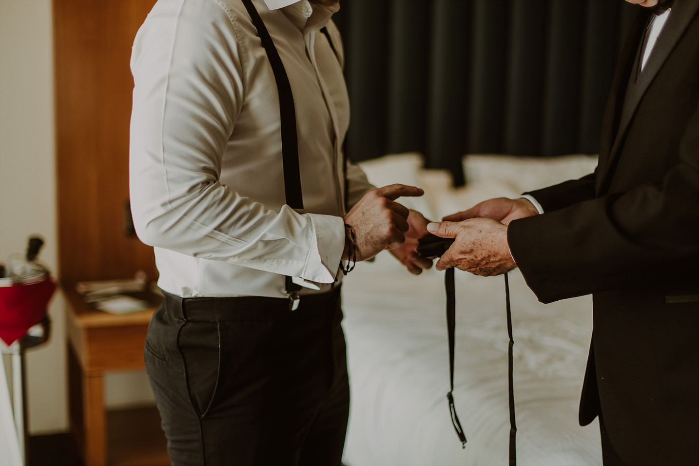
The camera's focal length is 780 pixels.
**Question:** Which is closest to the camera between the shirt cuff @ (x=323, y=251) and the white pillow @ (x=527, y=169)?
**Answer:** The shirt cuff.

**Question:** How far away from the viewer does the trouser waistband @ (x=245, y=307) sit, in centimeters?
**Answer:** 130.0 centimeters.

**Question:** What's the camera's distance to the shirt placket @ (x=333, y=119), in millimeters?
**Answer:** 1423 millimeters.

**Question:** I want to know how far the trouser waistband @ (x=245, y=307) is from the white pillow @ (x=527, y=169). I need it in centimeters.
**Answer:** 212.5 centimeters.

